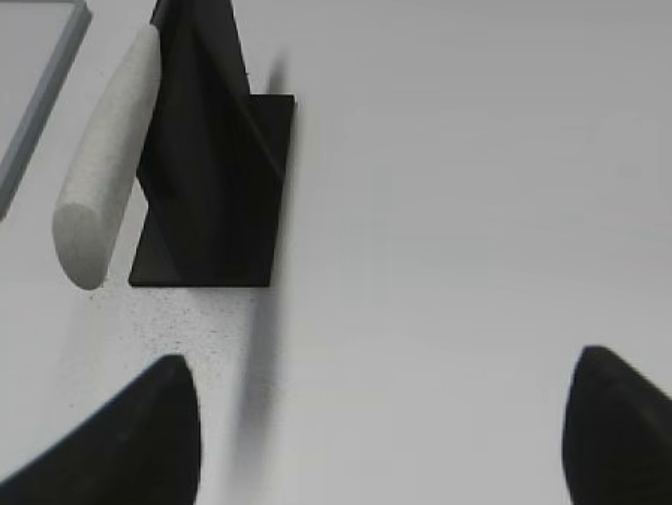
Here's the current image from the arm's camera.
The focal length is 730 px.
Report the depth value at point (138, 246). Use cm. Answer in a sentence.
I'd estimate 43.8 cm.
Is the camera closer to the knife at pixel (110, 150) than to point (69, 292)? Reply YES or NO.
YES.
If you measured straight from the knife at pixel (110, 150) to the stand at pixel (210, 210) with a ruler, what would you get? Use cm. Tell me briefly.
Approximately 12.3 cm.
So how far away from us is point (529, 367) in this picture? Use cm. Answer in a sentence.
I'd estimate 37.6 cm.
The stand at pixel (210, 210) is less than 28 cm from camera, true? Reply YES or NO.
NO.
